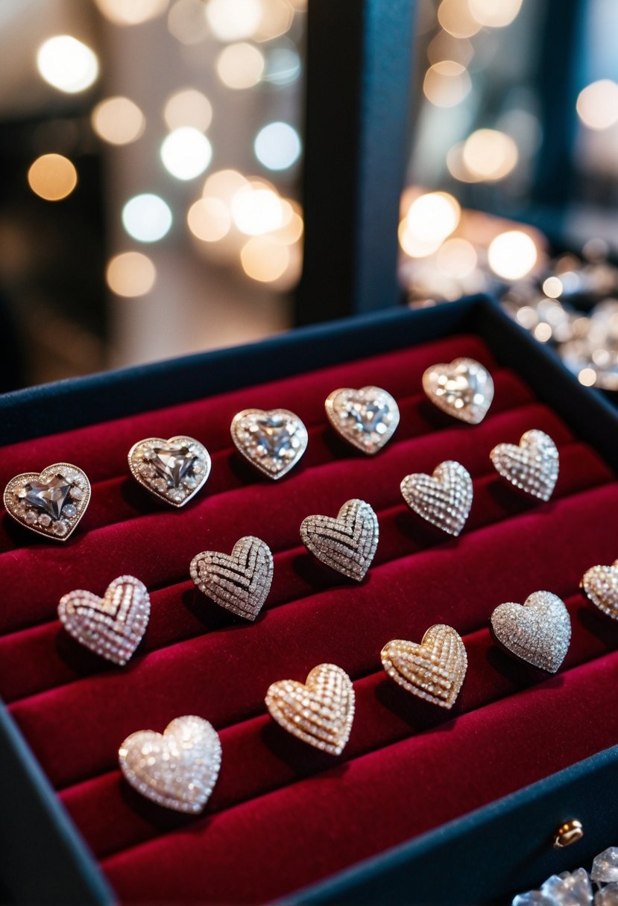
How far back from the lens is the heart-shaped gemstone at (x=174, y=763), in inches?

7.5 inches

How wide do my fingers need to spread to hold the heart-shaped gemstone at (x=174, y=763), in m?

0.015 meters

